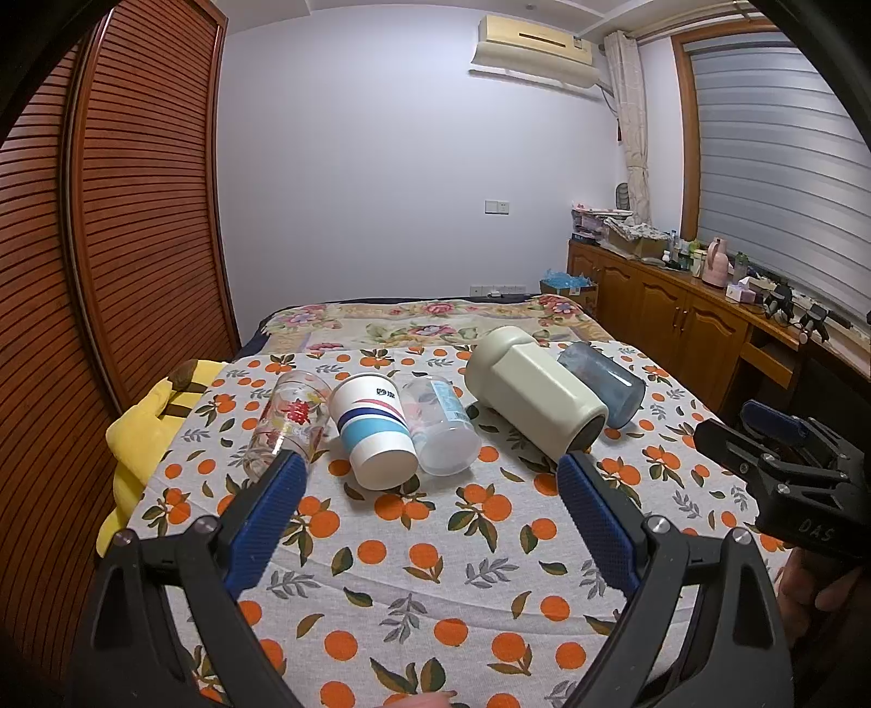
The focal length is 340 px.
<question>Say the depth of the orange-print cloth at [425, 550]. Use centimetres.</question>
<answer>approx. 21.0 centimetres</answer>
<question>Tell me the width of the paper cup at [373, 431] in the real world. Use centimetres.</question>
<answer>approx. 5.5 centimetres</answer>
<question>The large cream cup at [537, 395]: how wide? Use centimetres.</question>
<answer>approx. 7.1 centimetres</answer>
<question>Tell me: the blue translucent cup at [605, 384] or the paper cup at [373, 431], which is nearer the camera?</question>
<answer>the paper cup</answer>
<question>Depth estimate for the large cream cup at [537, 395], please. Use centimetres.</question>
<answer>approx. 27.9 centimetres</answer>
